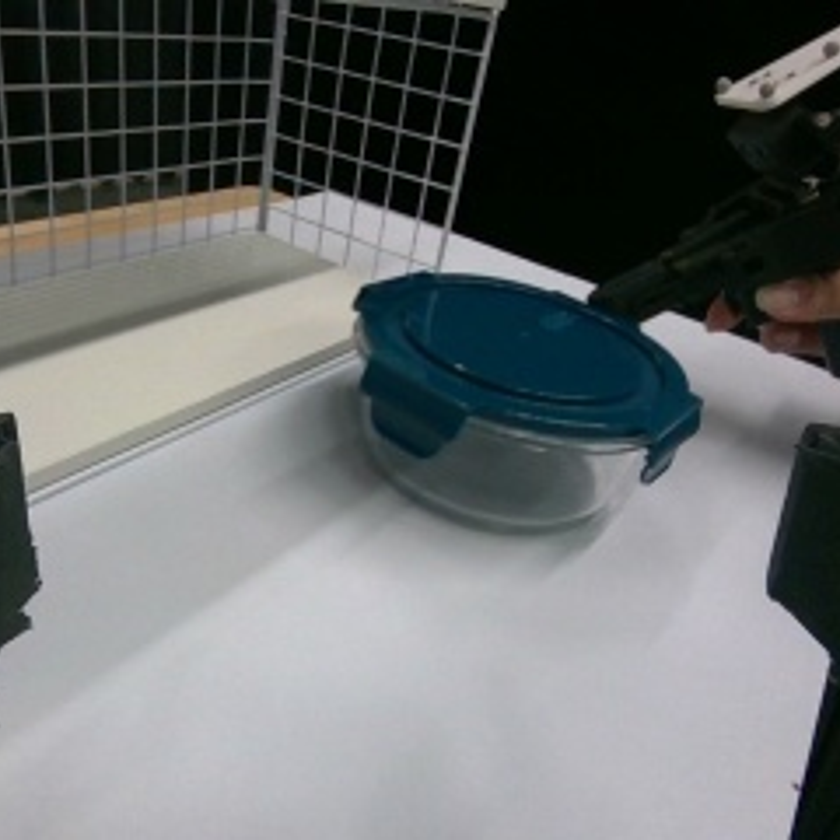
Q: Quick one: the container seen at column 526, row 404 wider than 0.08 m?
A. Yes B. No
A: A. Yes
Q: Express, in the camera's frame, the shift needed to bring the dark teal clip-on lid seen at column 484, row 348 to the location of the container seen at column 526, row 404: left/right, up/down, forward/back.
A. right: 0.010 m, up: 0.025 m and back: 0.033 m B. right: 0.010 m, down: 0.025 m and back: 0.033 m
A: B. right: 0.010 m, down: 0.025 m and back: 0.033 m
